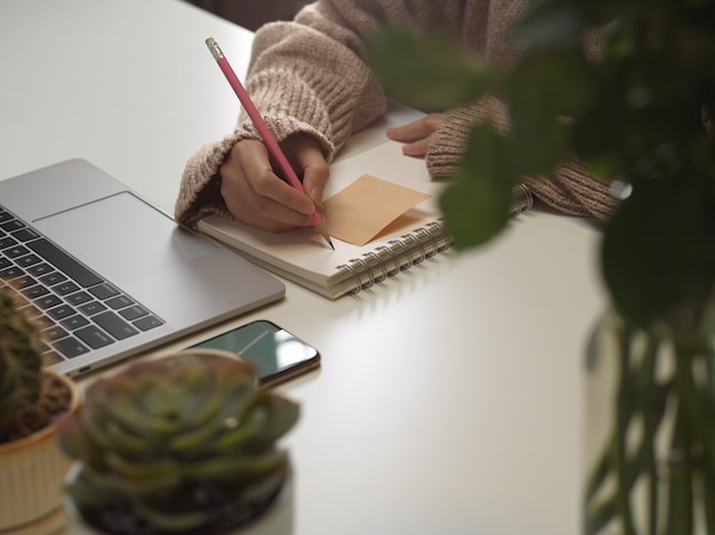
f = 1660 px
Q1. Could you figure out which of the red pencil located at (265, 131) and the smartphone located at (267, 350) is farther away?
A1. The red pencil.

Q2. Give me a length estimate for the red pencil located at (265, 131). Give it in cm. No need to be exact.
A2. 17 centimeters.

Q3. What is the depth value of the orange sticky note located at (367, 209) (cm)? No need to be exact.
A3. 116 centimeters.

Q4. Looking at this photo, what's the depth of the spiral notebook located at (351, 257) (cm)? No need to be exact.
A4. 111 centimeters.

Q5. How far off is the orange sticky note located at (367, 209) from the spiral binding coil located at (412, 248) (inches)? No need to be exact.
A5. 2 inches.

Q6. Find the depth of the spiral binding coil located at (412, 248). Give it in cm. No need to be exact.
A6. 112 centimeters.

